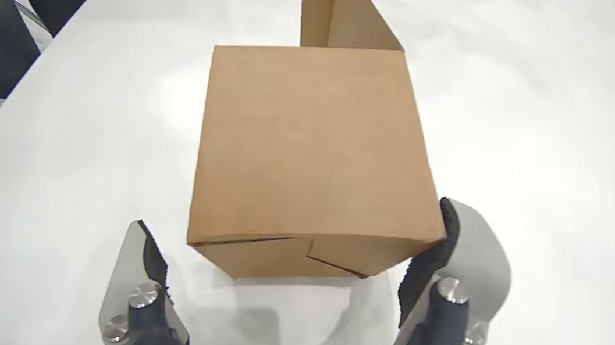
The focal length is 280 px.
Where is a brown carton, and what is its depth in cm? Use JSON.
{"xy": [313, 173], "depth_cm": 9.2}
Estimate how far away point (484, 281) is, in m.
0.077
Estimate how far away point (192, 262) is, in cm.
15.9
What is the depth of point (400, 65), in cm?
10.9
